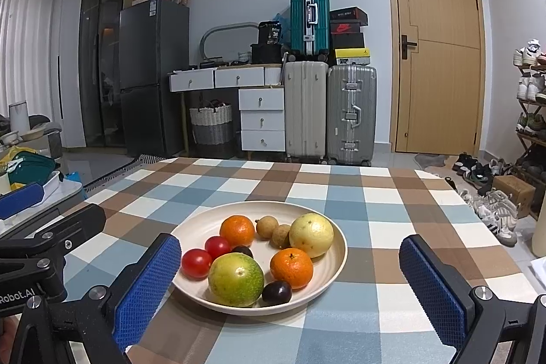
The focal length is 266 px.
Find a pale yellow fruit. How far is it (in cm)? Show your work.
Pixel: (311, 234)
Edges: (292, 223), (331, 245)
Apparent size = √((331 − 292)² + (245 − 223)²) = 45 px
Real size ≈ 5.3 cm
Distance = focal length × real size / apparent size = 266 × 5.3 / 45 = 31.3 cm
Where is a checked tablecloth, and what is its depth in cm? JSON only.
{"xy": [321, 348], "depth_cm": 18.8}
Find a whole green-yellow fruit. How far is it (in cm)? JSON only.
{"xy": [236, 280], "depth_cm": 20.7}
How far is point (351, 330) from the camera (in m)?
0.206
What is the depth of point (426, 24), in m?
2.438
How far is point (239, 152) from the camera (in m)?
2.567
